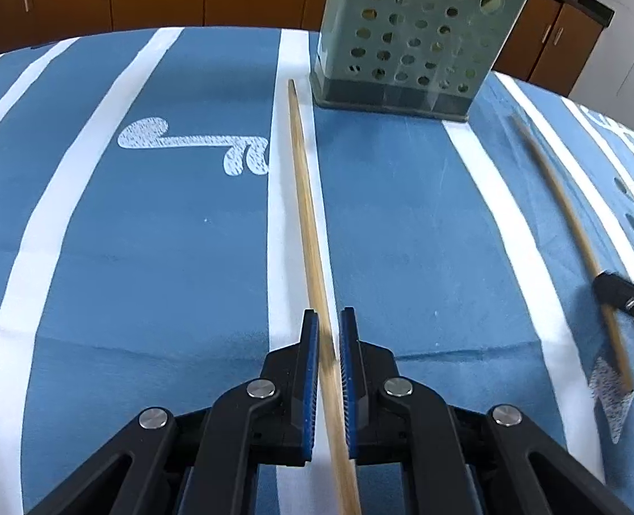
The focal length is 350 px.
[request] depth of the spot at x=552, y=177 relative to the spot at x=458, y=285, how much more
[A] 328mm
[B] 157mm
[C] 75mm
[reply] C
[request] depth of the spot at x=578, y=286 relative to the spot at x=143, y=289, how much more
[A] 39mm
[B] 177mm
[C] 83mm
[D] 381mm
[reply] A
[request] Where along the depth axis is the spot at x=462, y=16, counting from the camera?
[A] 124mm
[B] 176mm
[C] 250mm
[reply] B
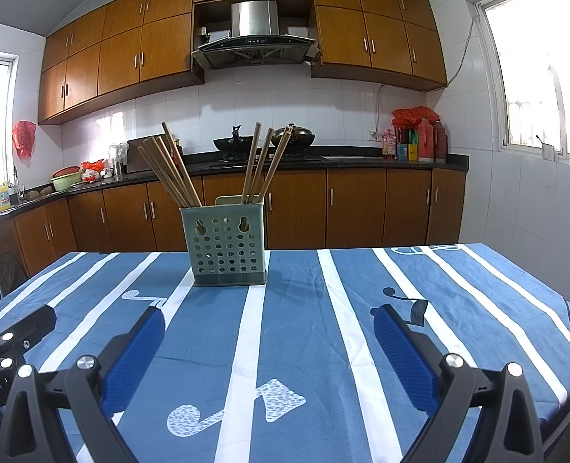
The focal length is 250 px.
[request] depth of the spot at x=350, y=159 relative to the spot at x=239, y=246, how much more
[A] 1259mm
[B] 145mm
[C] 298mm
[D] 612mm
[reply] A
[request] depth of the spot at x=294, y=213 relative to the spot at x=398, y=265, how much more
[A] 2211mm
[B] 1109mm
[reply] B
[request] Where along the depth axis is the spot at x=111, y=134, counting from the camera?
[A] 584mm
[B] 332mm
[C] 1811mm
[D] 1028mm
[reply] C
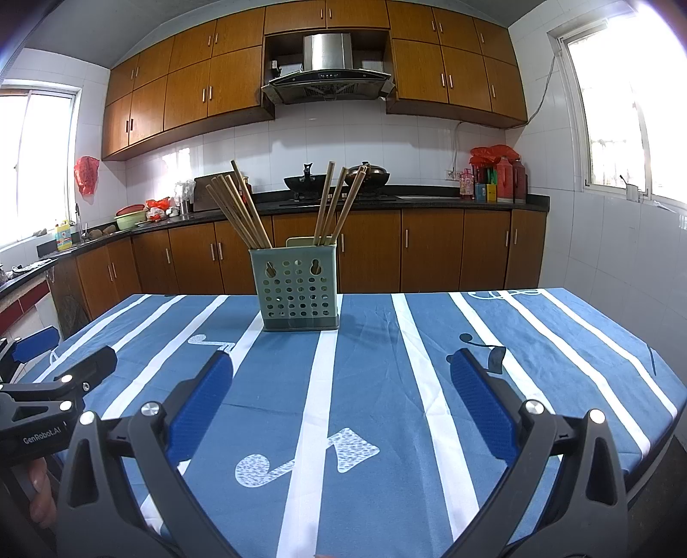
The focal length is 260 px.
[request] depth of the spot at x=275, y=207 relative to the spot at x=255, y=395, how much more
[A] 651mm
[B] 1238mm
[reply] B
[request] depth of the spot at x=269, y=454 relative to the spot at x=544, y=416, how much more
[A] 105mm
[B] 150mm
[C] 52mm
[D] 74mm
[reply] B
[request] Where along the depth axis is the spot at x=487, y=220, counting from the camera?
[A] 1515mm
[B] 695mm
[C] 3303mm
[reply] A
